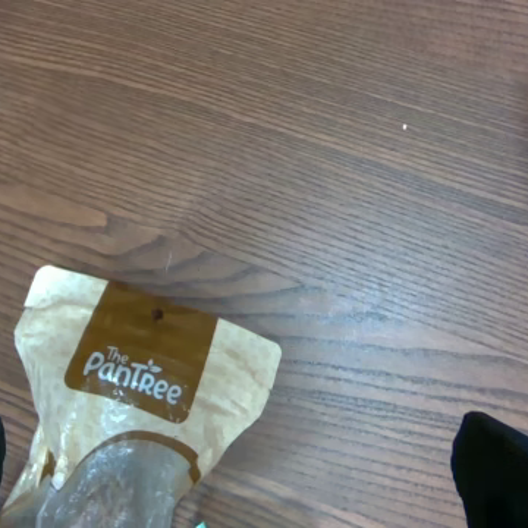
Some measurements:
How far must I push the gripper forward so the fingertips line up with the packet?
13.0 cm

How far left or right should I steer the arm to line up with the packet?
3.7 cm to the left

